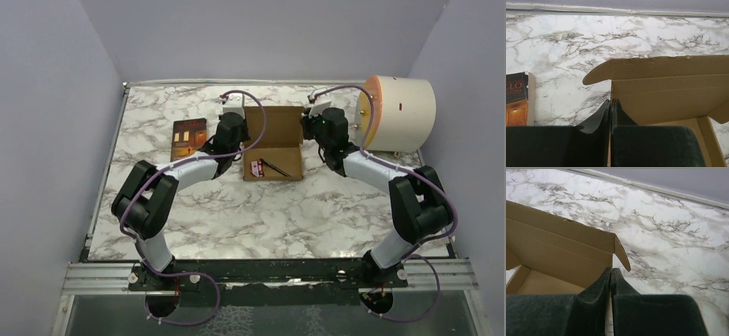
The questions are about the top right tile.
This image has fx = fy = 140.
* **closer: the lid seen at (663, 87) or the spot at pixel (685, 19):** the lid seen at (663, 87)
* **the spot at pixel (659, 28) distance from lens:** 39.8 cm
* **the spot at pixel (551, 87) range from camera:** 28.2 cm
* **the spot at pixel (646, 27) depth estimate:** 39.2 cm
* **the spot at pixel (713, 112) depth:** 24.2 cm
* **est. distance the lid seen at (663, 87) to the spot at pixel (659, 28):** 29.6 cm
